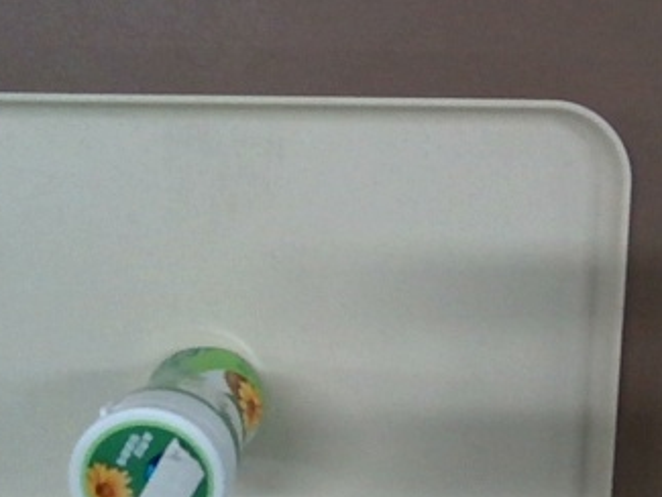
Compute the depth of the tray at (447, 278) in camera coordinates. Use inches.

13.5

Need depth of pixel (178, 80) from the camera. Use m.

0.342

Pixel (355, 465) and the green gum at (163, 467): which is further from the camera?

pixel (355, 465)

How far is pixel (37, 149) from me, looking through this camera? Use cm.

35.1

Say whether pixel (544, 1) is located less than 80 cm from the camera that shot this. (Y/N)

Y

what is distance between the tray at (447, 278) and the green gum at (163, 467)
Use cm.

14.1

